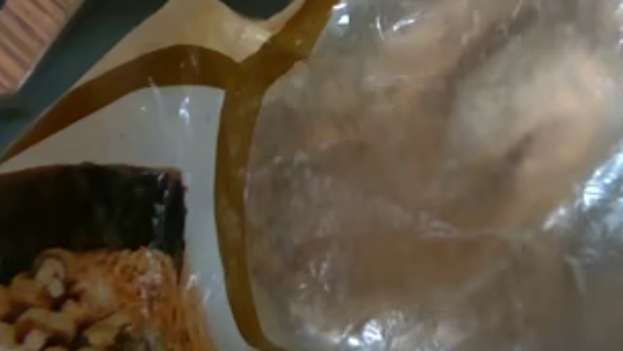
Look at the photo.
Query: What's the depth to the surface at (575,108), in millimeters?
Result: 88 mm
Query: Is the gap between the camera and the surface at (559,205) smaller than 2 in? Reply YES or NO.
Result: NO
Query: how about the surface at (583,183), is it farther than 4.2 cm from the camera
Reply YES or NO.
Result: YES
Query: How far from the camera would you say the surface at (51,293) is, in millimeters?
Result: 104 mm
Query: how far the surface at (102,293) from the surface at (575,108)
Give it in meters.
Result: 0.074 m
